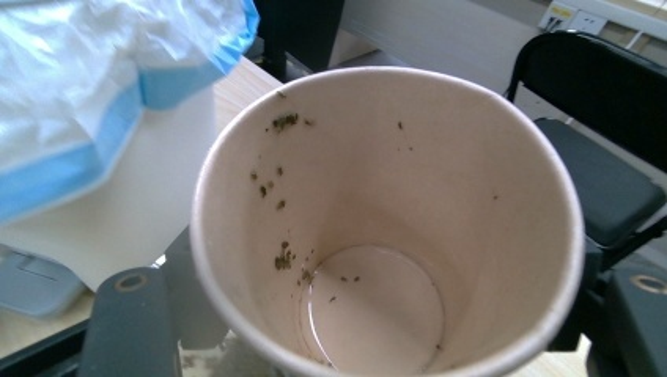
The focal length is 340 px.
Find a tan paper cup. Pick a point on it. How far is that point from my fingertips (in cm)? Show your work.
Where the fingertips would meet: at (359, 207), depth ≈ 11.2 cm
Tan paper cup: at (387, 237), depth ≈ 15.6 cm
Forward = object depth − fingertip depth = 15.6 − 11.2 = 4.4 cm
Right of the fingertips ≈ 1.6 cm
Down from the fingertips ≈ 1.6 cm
Straight-line distance = √(forward² + right² + down²) = √(4.4² + 1.6² + 1.6²) = 4.9 cm
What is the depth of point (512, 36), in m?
1.21
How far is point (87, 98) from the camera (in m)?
0.14
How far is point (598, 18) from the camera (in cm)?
100.0
